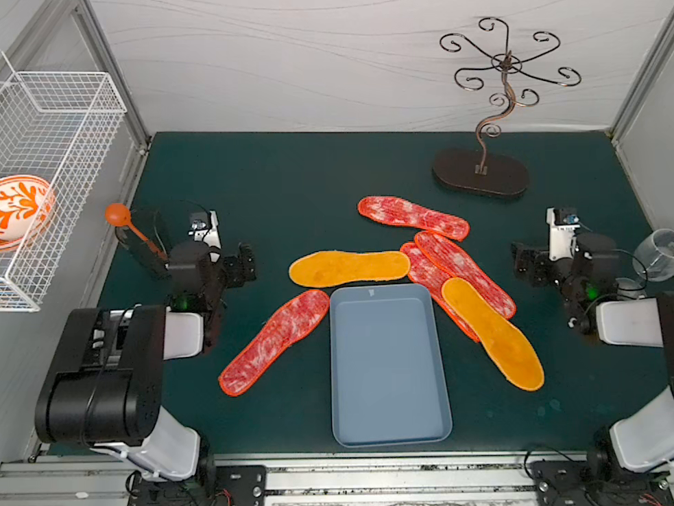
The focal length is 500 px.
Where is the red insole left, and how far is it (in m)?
(306, 310), 0.939 m
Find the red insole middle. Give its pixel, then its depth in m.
(456, 263), 1.002 m
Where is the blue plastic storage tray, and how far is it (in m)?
(388, 387), 0.850 m
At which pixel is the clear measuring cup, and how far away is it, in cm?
(662, 255), 81.7 cm
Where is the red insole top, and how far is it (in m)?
(382, 209), 1.092 m
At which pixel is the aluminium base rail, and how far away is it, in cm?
(22, 492), 76.5 cm
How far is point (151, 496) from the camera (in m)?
0.677
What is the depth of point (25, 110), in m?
0.798
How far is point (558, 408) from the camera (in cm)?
83.5
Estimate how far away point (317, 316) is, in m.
0.929
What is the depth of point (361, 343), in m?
0.898
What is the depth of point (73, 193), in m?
0.683
